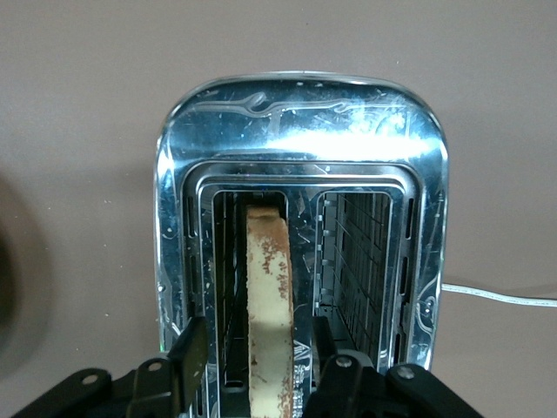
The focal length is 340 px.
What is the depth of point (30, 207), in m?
0.35
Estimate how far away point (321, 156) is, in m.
0.16
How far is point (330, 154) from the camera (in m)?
0.16
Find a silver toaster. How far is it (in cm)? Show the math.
Location: (343, 151)
Edge pixels: (156, 244), (443, 244)
Size in the image = 443 - 156 = 287 px
Actual size: about 14.7 cm
Distance from the camera = focal length * actual size / size in the image = 340 * 14.7 / 287 = 17.4 cm
